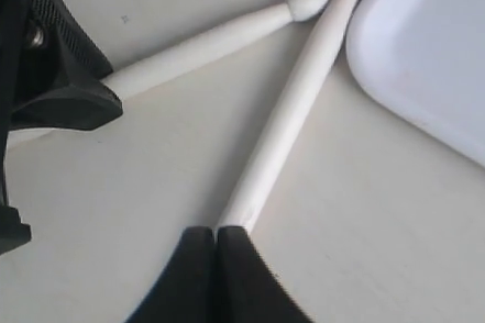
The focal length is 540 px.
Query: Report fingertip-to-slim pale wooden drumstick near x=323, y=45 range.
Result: I estimate 14.3cm.
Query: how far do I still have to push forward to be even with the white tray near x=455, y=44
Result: 12.2cm or so.
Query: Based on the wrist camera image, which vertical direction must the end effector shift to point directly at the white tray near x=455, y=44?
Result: In the picture, up.
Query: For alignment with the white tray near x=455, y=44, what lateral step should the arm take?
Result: Looks like 10.2cm right.
